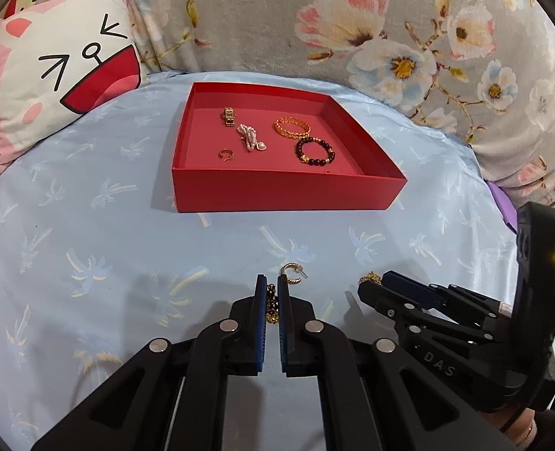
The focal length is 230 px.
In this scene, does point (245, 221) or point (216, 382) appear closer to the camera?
point (216, 382)

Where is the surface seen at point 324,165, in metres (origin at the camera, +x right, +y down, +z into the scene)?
(0.062, -0.079, 0.291)

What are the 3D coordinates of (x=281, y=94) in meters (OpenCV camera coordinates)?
(0.007, -0.222, 0.346)

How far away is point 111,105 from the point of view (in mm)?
284

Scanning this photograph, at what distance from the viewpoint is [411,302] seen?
0.424ft

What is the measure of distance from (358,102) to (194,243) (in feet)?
1.48

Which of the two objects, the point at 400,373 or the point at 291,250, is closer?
the point at 400,373

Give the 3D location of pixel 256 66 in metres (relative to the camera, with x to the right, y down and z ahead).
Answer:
(-0.044, -0.356, 0.423)

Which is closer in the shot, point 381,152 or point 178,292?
point 178,292

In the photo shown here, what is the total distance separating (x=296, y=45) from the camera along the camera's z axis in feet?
1.23

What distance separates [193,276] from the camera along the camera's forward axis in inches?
6.21

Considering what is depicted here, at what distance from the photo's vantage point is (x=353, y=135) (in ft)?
1.03

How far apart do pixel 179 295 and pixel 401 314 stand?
148 millimetres

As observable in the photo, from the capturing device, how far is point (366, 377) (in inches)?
2.43

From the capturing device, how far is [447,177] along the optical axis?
0.36 meters

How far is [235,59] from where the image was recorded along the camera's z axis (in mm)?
403

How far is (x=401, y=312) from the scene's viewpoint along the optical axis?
4.77 inches

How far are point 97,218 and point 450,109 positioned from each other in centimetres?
76.1

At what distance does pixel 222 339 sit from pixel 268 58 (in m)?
0.53

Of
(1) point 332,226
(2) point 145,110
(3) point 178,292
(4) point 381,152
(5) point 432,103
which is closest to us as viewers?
(3) point 178,292

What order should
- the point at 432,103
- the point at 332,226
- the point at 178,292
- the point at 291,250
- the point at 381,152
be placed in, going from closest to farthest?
the point at 178,292 < the point at 291,250 < the point at 332,226 < the point at 381,152 < the point at 432,103

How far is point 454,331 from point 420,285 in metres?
0.07

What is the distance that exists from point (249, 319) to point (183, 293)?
86 mm
